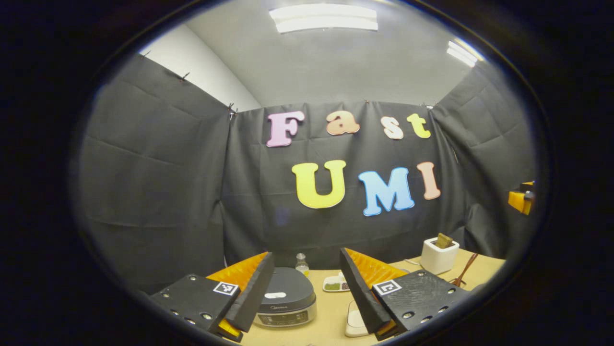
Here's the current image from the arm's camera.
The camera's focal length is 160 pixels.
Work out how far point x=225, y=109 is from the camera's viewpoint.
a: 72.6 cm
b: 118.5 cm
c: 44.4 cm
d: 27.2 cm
b
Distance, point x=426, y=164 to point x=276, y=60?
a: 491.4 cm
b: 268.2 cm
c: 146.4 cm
b
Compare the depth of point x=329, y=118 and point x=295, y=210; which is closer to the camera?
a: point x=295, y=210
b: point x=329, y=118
a
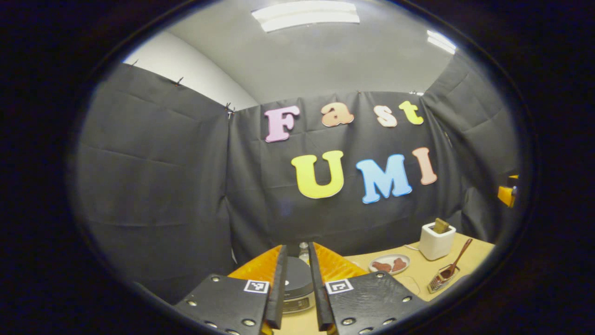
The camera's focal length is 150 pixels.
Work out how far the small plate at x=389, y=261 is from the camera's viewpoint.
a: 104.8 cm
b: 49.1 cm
b
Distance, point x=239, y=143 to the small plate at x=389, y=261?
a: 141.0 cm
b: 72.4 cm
a
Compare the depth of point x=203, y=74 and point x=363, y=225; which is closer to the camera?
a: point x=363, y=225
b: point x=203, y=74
a
